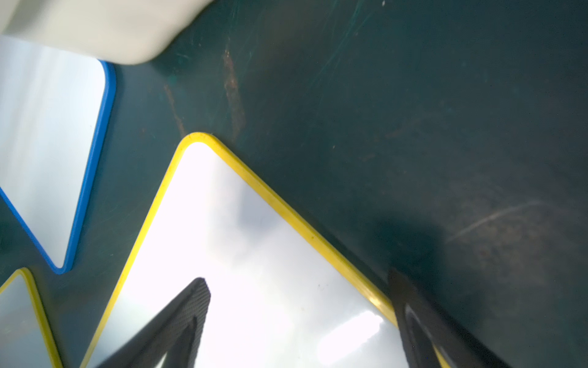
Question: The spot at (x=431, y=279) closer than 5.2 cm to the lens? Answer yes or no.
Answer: No

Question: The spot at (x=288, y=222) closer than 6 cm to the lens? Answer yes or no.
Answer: No

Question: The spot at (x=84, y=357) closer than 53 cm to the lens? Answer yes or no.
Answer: Yes

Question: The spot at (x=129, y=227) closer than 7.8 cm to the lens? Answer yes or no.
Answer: No

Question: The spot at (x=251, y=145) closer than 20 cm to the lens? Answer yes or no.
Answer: Yes

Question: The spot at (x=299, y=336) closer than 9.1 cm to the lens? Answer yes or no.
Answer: No

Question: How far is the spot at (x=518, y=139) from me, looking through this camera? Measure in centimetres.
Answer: Somewhere near 7.8 cm.

